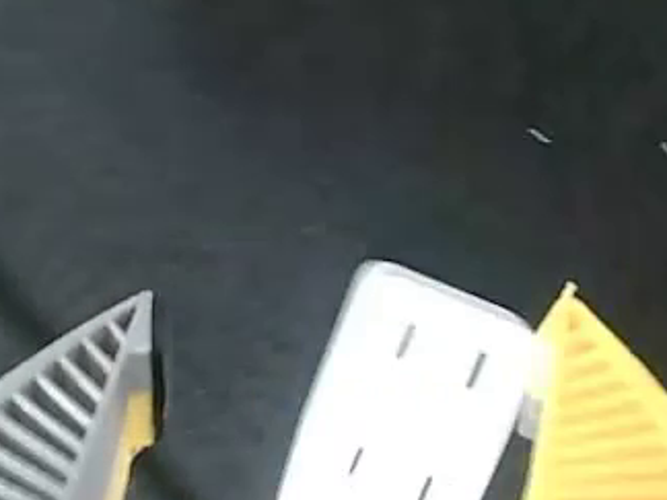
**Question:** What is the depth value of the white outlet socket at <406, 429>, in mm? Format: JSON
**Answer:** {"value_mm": 162}

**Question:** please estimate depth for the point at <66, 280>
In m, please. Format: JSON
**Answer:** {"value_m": 0.169}

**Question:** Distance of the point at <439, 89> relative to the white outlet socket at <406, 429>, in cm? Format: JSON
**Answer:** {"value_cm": 5.8}

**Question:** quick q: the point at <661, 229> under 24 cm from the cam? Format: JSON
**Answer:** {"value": true}

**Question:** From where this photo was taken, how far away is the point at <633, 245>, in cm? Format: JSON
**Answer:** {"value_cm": 16.8}

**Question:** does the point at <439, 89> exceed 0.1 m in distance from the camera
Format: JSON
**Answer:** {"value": true}

